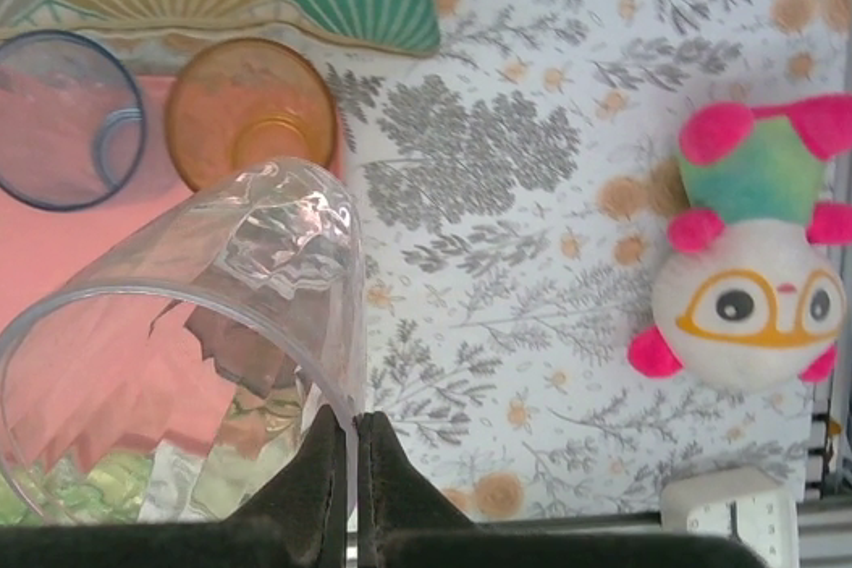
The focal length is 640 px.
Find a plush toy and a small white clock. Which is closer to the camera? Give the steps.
Plush toy: at (747, 293), depth ≈ 39.8 cm
Small white clock: at (744, 505), depth ≈ 47.8 cm
Compare the depths: 39.8 < 47.8
Answer: plush toy
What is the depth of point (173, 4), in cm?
34.6
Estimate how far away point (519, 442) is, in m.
0.492
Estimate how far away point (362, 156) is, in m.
0.447
